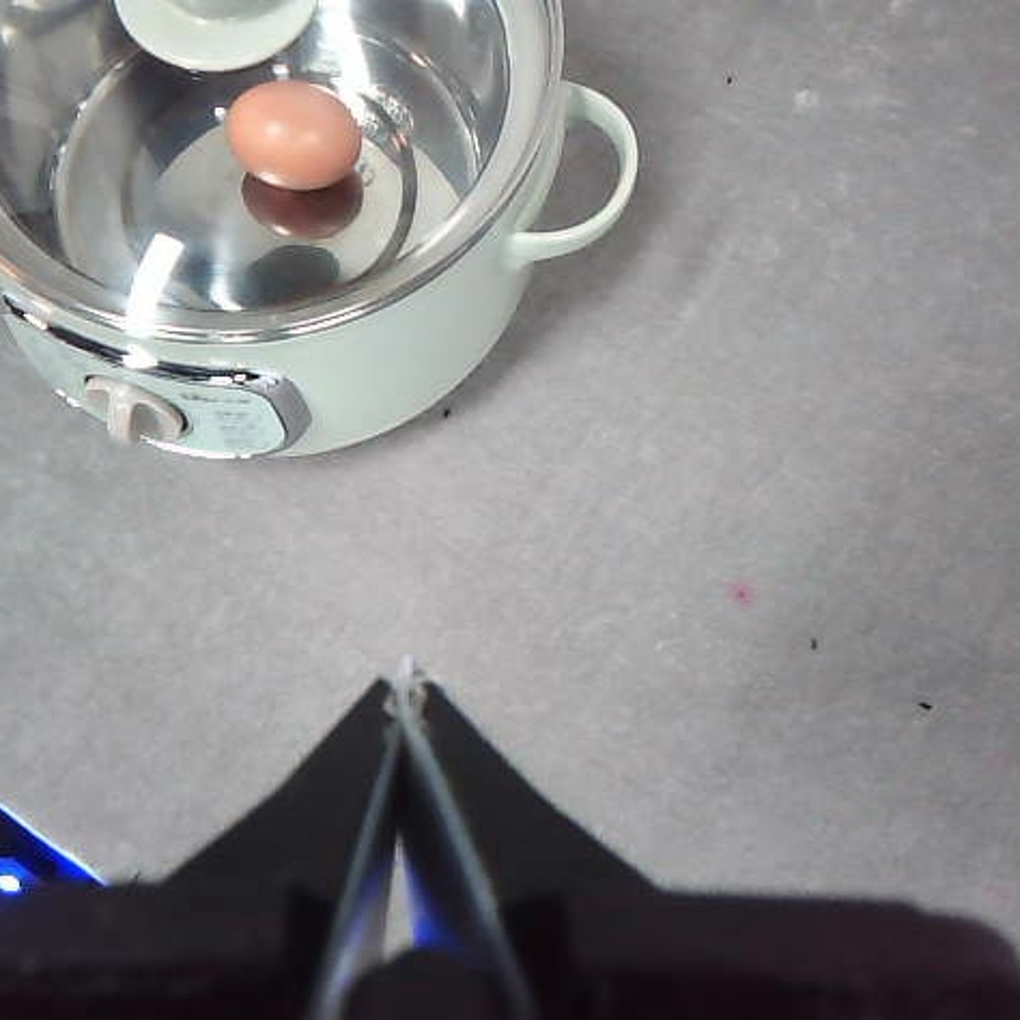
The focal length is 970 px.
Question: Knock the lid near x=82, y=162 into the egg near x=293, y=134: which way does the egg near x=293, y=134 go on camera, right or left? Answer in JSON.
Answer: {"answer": "right"}

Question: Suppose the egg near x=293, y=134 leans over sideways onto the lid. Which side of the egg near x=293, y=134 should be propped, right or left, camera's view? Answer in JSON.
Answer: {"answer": "left"}

